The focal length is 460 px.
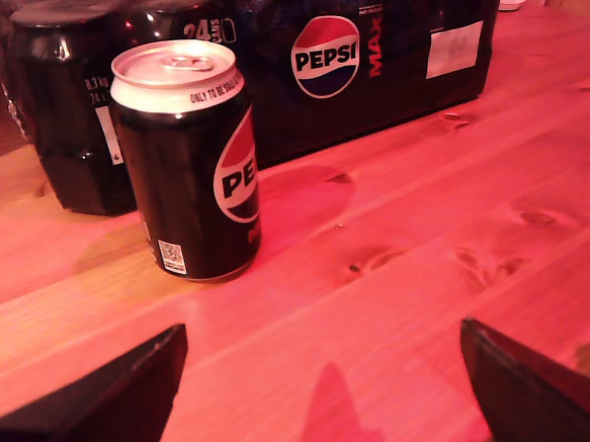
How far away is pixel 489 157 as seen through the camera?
0.363m

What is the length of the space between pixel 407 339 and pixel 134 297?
0.147 m

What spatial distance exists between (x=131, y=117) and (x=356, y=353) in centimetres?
14.9

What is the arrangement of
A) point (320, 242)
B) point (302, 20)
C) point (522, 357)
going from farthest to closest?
point (302, 20)
point (320, 242)
point (522, 357)

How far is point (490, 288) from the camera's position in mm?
252

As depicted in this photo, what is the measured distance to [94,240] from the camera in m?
0.289

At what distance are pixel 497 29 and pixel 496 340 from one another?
0.623m

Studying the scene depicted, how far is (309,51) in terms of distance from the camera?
323mm

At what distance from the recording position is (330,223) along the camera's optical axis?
300 mm

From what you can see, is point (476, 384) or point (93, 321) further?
point (93, 321)

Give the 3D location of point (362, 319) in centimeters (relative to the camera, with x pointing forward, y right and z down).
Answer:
(23.6, 3.5, 5.1)

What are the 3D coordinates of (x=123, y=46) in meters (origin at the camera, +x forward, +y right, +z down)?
(0.261, -0.095, -0.097)

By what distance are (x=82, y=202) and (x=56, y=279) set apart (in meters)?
0.057

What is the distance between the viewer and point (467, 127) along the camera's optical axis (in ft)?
1.315

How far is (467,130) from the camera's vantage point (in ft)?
1.304

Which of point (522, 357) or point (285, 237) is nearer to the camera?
point (522, 357)

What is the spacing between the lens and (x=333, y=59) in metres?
0.335

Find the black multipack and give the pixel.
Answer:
(360, 58)
